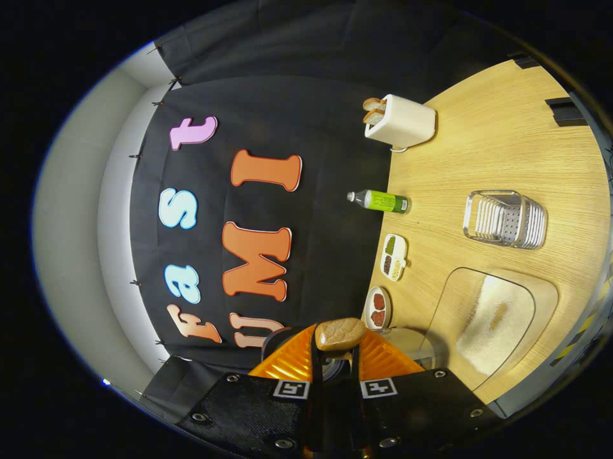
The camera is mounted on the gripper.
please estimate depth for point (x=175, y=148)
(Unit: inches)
29.5
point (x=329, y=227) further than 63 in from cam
no
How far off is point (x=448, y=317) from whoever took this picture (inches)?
13.4
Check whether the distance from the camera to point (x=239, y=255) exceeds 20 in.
yes
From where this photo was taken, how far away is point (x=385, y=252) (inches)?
29.1
